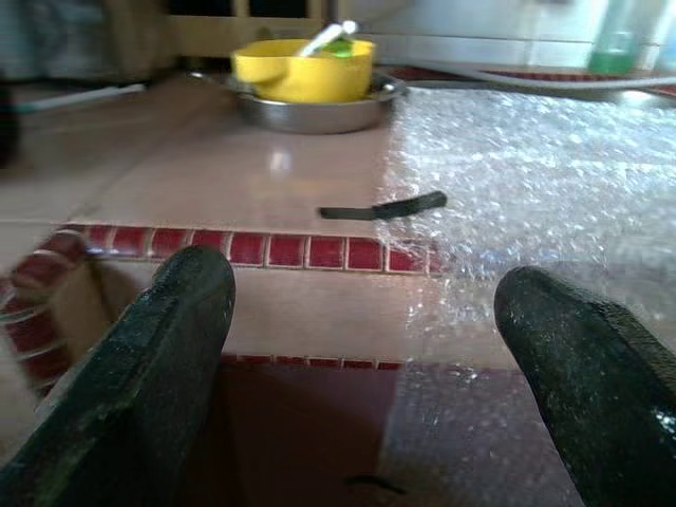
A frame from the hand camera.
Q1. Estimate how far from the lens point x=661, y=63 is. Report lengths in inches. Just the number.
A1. 24.2

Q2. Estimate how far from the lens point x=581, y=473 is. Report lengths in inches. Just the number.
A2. 2.8

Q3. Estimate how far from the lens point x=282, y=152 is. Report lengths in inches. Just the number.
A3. 12.2

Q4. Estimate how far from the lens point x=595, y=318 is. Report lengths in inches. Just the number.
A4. 2.8

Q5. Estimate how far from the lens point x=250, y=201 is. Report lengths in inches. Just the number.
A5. 9.7

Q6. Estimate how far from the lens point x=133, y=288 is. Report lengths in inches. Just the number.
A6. 8.7

